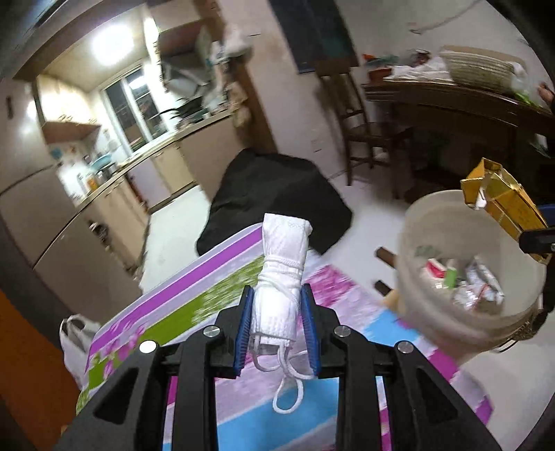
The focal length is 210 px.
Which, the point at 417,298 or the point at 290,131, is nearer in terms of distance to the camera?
the point at 417,298

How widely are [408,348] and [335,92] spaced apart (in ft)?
5.007

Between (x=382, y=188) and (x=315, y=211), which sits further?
(x=382, y=188)

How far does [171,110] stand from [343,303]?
228.8cm

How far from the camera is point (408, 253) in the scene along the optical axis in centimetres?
24.0

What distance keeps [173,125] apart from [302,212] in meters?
2.907

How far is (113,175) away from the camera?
7.073ft

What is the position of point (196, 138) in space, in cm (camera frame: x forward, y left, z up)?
(135.7, 58.6, 71.0)

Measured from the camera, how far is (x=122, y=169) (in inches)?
89.35

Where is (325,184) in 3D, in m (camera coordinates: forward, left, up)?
(1.251, -0.296, 0.315)

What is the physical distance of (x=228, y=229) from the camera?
3.953 ft

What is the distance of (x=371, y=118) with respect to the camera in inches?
60.89

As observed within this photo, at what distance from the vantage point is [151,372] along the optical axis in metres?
0.052

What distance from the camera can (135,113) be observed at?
2450mm

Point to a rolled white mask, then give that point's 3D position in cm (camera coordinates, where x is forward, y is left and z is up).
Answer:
(282, 273), at (12.1, -0.3, -2.2)

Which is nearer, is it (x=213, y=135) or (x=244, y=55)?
(x=244, y=55)

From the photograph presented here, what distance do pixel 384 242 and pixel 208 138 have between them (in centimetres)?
135.6

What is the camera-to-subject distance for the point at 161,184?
8.757ft
